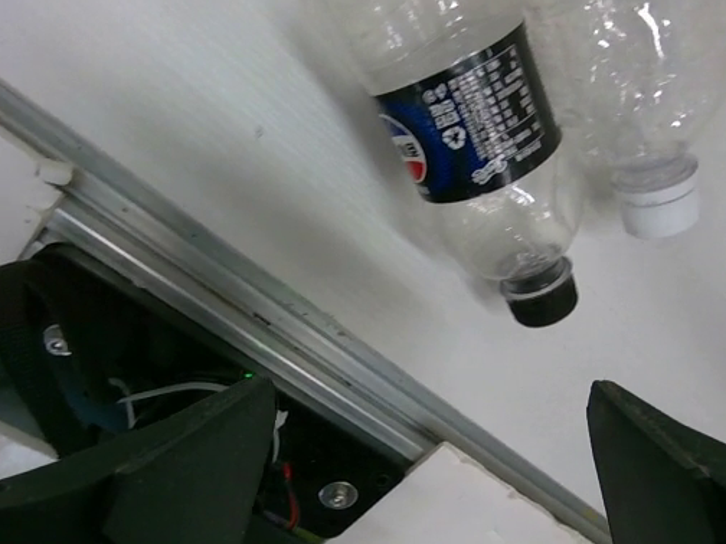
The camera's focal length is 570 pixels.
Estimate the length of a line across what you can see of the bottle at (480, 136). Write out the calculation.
True size ~ 5.0 cm
Opposite edges: (403, 161), (550, 115)
Size in pixels = sqrt((550 - 403)**2 + (161 - 115)**2) = 154 px
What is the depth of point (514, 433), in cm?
31.2
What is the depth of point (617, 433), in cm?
12.3
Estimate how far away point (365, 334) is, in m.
0.269
